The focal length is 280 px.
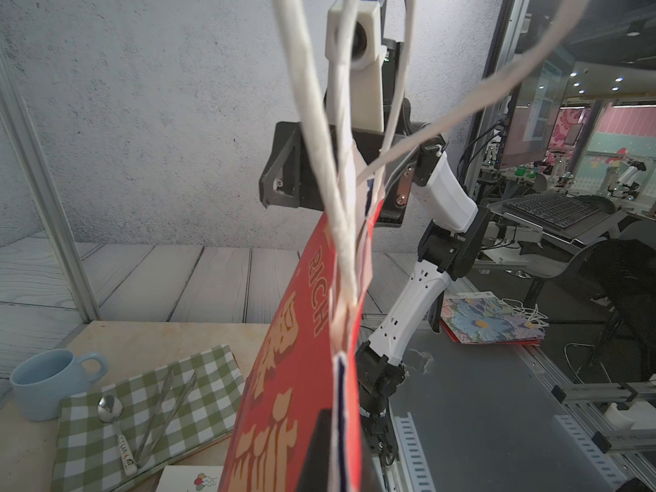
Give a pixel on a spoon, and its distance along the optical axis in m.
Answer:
(113,408), 0.509 m

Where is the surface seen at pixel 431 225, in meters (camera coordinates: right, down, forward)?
(0.199, -0.034, 0.527)

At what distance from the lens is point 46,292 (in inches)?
25.84

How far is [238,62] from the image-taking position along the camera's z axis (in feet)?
1.941

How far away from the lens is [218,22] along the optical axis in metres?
0.563

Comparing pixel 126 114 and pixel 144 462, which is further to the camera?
pixel 126 114

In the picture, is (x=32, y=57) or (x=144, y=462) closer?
(x=144, y=462)

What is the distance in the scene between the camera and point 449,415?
0.579 meters

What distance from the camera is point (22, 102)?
0.573 meters

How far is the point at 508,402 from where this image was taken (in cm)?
61.8

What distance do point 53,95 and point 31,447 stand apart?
2.051 feet

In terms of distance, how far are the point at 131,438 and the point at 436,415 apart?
597 mm

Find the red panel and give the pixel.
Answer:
[279,384]

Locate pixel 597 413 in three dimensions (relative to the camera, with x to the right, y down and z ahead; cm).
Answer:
(62.1, 36.0, 60.7)

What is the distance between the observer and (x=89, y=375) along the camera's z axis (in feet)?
1.861

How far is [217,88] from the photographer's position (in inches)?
23.82

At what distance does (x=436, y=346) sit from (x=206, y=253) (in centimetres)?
68.3

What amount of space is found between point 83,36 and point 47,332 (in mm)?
613

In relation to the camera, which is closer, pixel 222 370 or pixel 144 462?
pixel 144 462
